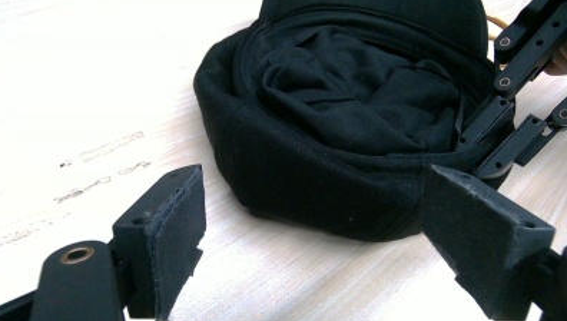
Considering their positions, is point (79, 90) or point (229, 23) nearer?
point (79, 90)

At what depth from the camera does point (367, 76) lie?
221 mm

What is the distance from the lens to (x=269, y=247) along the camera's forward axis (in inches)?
6.77

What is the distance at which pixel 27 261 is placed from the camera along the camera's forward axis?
6.04 inches

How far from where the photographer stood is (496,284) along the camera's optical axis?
0.067 m

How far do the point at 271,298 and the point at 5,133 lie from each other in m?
0.202

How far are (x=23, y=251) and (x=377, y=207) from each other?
17.9 centimetres

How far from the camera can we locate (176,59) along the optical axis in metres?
0.278

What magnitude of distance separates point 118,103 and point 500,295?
0.818ft

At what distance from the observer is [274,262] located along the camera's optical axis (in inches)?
6.56

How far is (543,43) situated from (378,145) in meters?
0.103

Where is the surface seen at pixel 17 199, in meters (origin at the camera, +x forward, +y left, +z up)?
(0.174, 0.149, -0.022)

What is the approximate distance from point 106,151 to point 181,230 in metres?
0.155

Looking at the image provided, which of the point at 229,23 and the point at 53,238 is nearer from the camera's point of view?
the point at 53,238

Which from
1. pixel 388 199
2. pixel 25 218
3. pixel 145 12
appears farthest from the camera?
pixel 145 12

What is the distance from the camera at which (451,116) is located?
191 mm

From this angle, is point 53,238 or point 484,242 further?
point 53,238

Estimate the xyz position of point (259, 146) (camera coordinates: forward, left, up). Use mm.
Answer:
(154, 12, 7)

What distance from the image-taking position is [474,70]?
0.225 metres

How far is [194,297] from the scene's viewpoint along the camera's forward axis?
0.495 feet

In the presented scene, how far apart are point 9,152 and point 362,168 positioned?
215 millimetres

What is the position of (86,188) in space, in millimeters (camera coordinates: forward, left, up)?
(184, 117, -17)

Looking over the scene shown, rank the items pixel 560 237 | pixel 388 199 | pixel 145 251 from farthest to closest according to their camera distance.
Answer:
pixel 560 237
pixel 388 199
pixel 145 251
